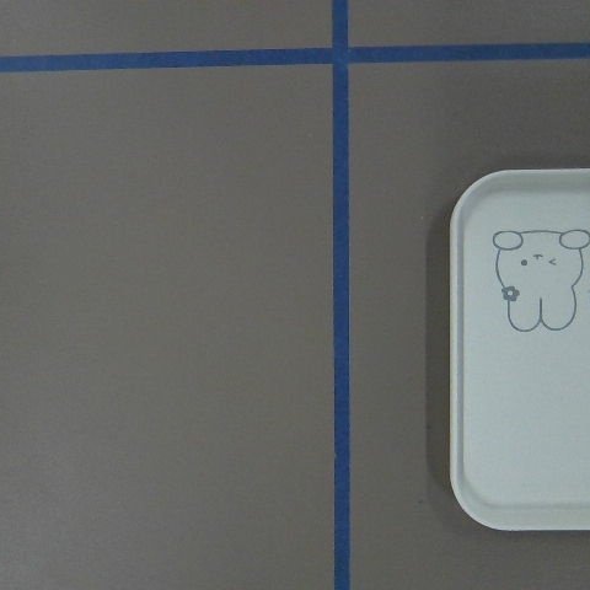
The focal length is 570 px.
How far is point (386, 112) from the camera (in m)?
0.35
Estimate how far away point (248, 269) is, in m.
0.36
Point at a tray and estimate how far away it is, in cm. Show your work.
Position in the image: (534, 232)
Edge pixels: (535, 171), (535, 529)
Size in pixels = 529 - 171 = 358 px
Physical size ≈ 21.9 cm
Depth = focal length × physical size / size in pixels = 570 × 21.9 / 358 = 34.9 cm
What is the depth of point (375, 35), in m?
0.35
